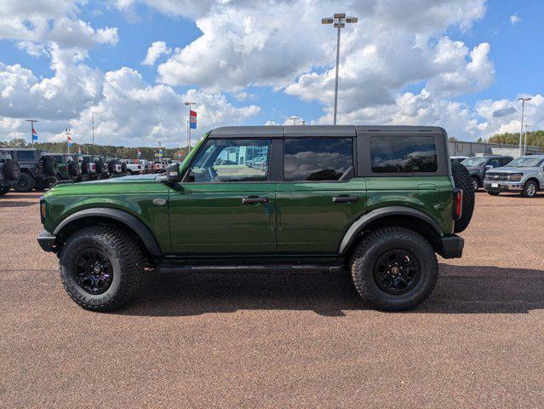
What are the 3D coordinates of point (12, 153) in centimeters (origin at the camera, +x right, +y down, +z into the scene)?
(-1162, -227, 1873)

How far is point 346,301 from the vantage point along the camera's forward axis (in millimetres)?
4520

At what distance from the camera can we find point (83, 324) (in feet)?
12.8

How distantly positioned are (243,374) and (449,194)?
8.63 feet

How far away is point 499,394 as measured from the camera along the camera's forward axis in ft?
9.00

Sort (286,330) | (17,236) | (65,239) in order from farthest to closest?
(17,236)
(65,239)
(286,330)

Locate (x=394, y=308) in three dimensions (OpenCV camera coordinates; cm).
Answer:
(122, 103, 417)

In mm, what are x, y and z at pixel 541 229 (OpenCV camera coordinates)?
(5816, 541, 9023)

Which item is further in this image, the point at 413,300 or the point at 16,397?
the point at 413,300

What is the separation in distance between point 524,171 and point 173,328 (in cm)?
1667

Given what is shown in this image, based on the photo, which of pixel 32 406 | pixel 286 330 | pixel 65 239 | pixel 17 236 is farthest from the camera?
pixel 17 236

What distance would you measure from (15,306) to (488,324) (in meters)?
4.69

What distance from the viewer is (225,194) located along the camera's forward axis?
4.16m

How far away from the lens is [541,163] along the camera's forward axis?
1673cm

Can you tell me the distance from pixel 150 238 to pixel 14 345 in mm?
1428

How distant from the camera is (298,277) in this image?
5.43 meters

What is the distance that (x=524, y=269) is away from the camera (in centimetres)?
580

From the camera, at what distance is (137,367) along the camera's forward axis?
310 cm

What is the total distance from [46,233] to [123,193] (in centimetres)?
93

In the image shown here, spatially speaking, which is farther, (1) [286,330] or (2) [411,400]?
(1) [286,330]

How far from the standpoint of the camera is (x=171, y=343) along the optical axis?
11.4 feet

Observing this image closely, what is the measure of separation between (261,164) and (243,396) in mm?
2300
